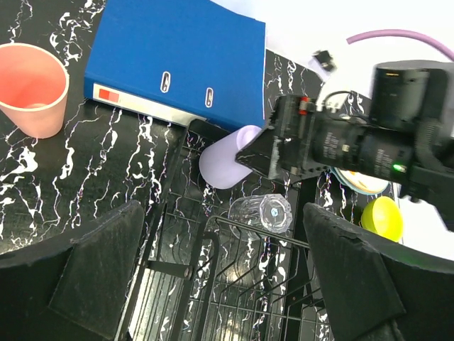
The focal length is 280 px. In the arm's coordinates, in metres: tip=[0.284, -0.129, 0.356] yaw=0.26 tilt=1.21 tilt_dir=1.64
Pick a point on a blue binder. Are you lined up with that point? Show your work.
Blue binder: pixel (178, 57)
Going straight down, the gripper lands at: (129, 240)
Error right in the picture ≈ 0.035 m
Error up in the picture ≈ 0.311 m
Picture right, in the arm's axes = (cos(yaw), sin(yaw)) = (cos(0.26), sin(0.26)) = (0.966, 0.257)
Picture up, in the arm's axes = (-sin(yaw), cos(yaw)) = (-0.257, 0.966)
Move = error right × picture right + error up × picture up = 0.035 × (0.966, 0.257) + 0.311 × (-0.257, 0.966) = (-0.046, 0.309) m
Target = tip + move = (0.284, -0.129) + (-0.046, 0.309) = (0.238, 0.180) m
Distance to move = √((-0.046)² + 0.309²) = 0.312 m
Lined up (within 0.02 m)? 0.312 ≥ 0.02, so no
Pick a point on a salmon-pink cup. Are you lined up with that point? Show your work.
Salmon-pink cup: pixel (32, 85)
Going straight down, the gripper lands at: (129, 240)
Error right in the picture ≈ -0.165 m
Error up in the picture ≈ 0.206 m
Picture right, in the arm's axes = (cos(yaw), sin(yaw)) = (cos(0.26), sin(0.26)) = (0.966, 0.257)
Picture up, in the arm's axes = (-sin(yaw), cos(yaw)) = (-0.257, 0.966)
Move = error right × picture right + error up × picture up = -0.165 × (0.966, 0.257) + 0.206 × (-0.257, 0.966) = (-0.212, 0.157) m
Target = tip + move = (0.284, -0.129) + (-0.212, 0.157) = (0.072, 0.028) m
Distance to move = √((-0.212)² + 0.157²) = 0.264 m
Lined up (within 0.02 m)? 0.264 ≥ 0.02, so no
